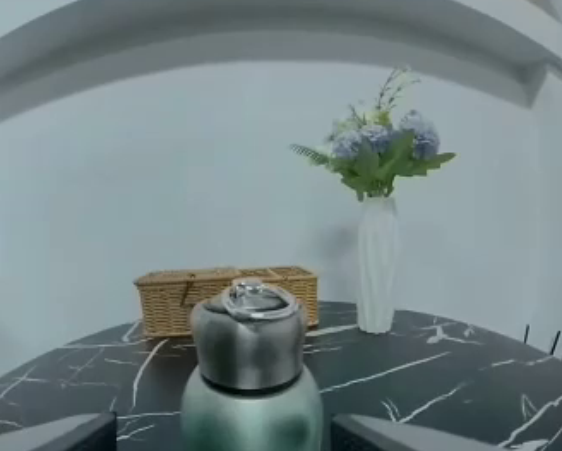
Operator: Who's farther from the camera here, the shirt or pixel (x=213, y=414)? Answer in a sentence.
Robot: I can't spot any shirt.
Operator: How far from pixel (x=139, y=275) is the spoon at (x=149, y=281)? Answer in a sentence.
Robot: I can't spot any spoon.
